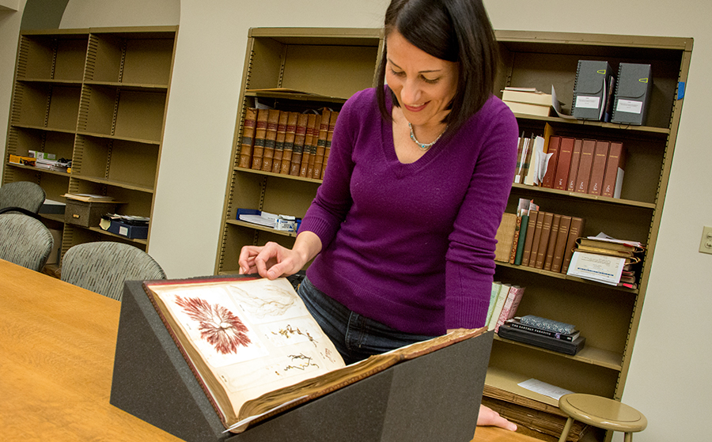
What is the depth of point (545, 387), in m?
2.566
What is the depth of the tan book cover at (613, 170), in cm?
237.9
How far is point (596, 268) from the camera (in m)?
2.326
